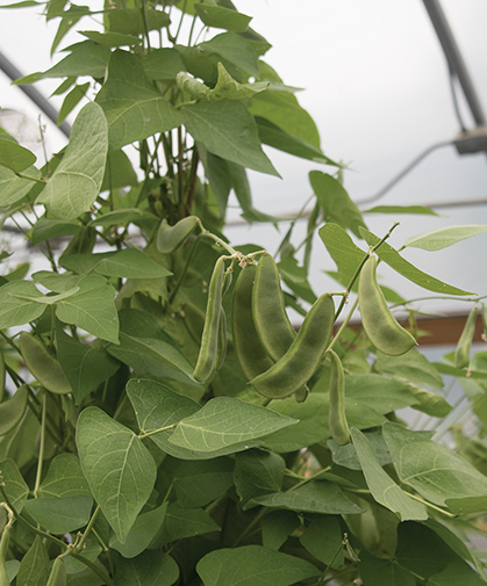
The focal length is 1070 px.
Straight-line distance, the large green leaf seen at x=115, y=468 to the small immature pod seen at x=210, y=326: 103 millimeters.
The green bean pod seen at x=272, y=315 appears at a camera distance of 661 millimeters.
The depth of the small immature pod seen at x=210, y=326 is 659 millimeters.
The range from the camera to the large green leaf seen at x=115, y=468 is 640 millimeters.
The surface at x=73, y=159 lies at roughly 702 millimeters from the camera.
The range from the camera to the leaf stem seen at x=41, y=445 is 761 millimeters.
In this image, the depth of the surface at x=106, y=324 is roughly 679 millimeters.
The Euclidean distance from the surface at x=114, y=84 to the leaf stem seen at x=41, y=445 measures 273 millimeters.
